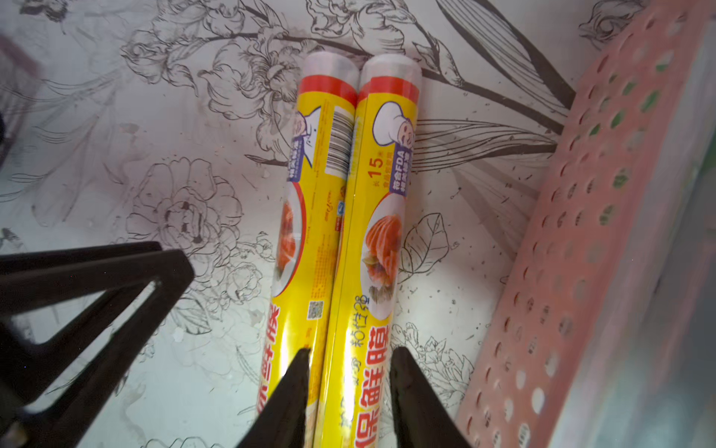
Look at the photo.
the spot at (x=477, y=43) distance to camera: 175 mm
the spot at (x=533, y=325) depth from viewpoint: 117 mm
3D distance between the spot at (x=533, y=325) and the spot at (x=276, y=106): 211 mm
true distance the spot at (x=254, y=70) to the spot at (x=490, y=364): 256 mm
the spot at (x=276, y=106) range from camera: 199 mm
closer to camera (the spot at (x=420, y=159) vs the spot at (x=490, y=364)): The spot at (x=490, y=364)
